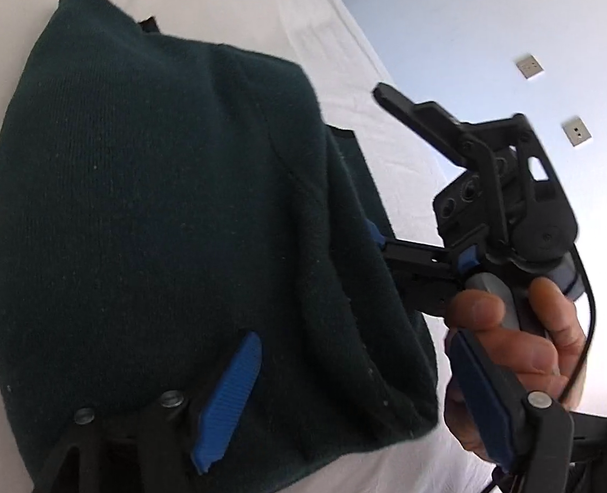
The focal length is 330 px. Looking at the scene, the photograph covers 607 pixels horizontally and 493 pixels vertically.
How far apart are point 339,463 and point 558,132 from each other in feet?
3.769

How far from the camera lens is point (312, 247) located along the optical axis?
160 millimetres

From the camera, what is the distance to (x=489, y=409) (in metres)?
0.073

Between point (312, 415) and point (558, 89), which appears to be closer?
point (312, 415)

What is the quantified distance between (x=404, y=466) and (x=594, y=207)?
3.463 feet

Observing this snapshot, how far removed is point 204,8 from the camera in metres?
0.255

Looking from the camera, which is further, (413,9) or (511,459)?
(413,9)

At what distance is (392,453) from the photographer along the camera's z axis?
0.679ft

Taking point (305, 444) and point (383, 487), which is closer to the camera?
point (305, 444)

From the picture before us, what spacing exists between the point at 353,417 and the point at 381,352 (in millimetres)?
35

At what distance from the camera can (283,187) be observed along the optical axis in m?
0.168

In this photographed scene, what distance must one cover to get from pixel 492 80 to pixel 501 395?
4.055 feet

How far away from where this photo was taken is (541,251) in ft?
0.437

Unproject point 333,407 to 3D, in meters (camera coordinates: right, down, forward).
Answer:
(0.012, 0.075, 0.141)

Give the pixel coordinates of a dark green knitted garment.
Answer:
[149, 206]

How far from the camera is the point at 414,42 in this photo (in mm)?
1111

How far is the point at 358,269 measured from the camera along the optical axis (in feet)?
0.545

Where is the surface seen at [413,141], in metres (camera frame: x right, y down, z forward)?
(0.151, -0.148, 0.431)
